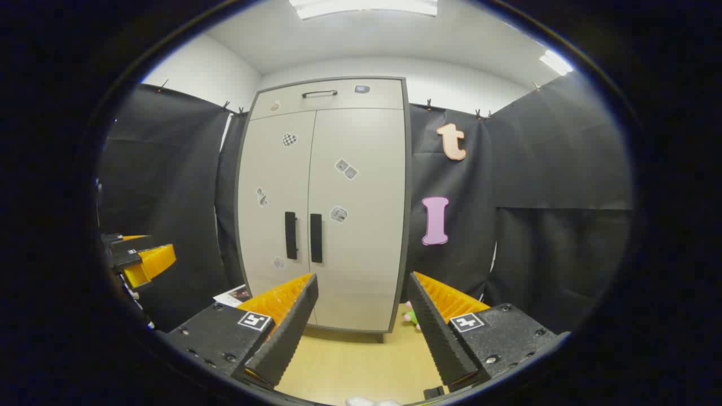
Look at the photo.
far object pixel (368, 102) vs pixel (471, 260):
pixel (471, 260)
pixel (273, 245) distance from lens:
460mm
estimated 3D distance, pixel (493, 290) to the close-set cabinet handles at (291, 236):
1068mm
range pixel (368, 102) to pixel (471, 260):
918mm
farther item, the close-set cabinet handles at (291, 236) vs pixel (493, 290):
pixel (493, 290)
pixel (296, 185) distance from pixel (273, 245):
203mm
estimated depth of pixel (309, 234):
443mm
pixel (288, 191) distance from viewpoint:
447mm
